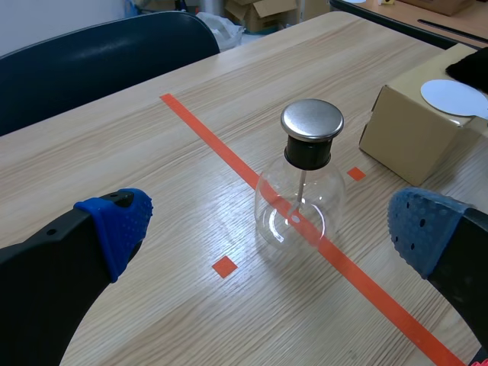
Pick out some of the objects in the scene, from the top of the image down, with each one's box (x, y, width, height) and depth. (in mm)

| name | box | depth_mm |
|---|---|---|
| black chair | [0, 11, 219, 125] | 479 |
| white plastic bag | [197, 12, 47, 39] | 1953 |
| brown cardboard box | [359, 44, 129, 141] | 357 |
| white paper disc | [421, 79, 67, 38] | 334 |
| clear glass bottle | [255, 99, 90, 153] | 272 |

